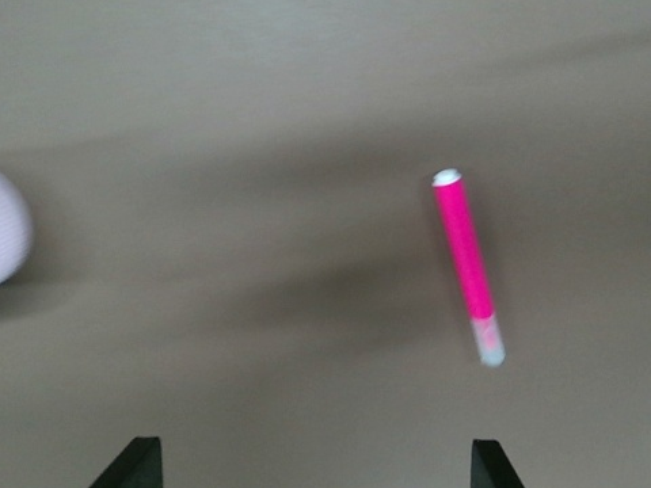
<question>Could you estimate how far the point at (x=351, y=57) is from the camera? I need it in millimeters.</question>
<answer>Around 286 mm.</answer>
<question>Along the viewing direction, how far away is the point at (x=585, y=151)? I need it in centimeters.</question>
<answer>Around 30.4 cm.</answer>
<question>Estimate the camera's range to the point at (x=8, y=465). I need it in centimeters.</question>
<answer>Around 36.1 cm.</answer>
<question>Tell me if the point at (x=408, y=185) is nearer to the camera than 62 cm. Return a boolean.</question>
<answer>True</answer>
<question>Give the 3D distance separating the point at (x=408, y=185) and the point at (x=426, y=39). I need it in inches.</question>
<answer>Around 3.2 in.</answer>
